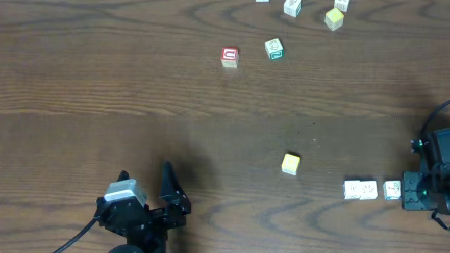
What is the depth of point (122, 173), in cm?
74.5
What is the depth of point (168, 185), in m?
0.70
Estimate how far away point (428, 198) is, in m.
0.74
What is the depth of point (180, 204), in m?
0.71
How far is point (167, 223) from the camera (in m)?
0.72
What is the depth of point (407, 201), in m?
0.78
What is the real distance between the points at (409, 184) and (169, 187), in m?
0.39
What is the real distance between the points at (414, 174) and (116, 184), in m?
0.48
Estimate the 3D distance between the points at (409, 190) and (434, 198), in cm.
7.6
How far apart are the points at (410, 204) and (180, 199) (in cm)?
37.5
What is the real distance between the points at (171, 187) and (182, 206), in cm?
3.9
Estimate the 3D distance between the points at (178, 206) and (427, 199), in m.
0.39
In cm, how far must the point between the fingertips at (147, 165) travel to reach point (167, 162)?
4.1
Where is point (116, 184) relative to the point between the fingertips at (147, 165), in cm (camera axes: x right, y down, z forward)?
-4.0, 2.7, -2.6
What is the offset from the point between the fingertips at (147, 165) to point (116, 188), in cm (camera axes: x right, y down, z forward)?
-3.7, 3.3, -3.3
